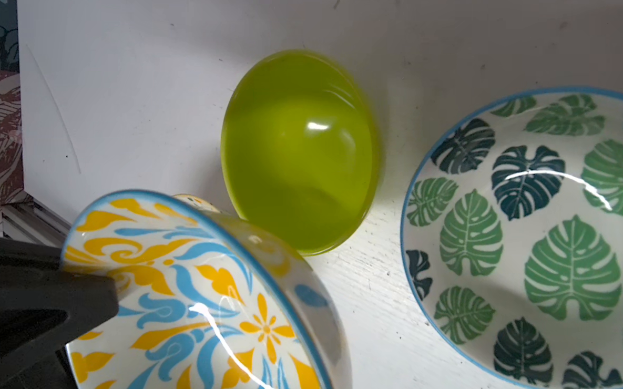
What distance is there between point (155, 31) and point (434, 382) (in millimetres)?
358

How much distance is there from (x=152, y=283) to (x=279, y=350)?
0.194ft

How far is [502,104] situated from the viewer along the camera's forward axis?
14.5cm

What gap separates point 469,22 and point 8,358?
25.1 centimetres

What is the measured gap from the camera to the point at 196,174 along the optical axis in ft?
1.101

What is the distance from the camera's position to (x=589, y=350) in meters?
0.146

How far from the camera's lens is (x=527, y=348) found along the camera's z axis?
0.159 m

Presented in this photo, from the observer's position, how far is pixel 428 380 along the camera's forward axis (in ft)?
0.776

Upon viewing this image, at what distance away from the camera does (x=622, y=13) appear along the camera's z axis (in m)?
0.170

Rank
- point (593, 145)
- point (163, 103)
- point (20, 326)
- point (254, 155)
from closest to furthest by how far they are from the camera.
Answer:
1. point (20, 326)
2. point (593, 145)
3. point (254, 155)
4. point (163, 103)

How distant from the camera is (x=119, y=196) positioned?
0.367ft

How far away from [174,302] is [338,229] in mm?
104

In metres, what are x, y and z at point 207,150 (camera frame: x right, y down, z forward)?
(-0.090, -0.034, 0.324)

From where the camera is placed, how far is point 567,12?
18.1cm

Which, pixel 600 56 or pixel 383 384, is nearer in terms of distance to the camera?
pixel 600 56

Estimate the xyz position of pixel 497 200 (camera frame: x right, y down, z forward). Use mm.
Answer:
(100, 3, 183)

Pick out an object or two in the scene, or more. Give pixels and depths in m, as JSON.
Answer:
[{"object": "lime-green bowl", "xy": [299, 147], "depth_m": 0.248}, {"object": "leaf-print bowl", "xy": [574, 242], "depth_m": 0.168}]

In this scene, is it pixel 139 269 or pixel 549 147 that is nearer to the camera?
pixel 139 269
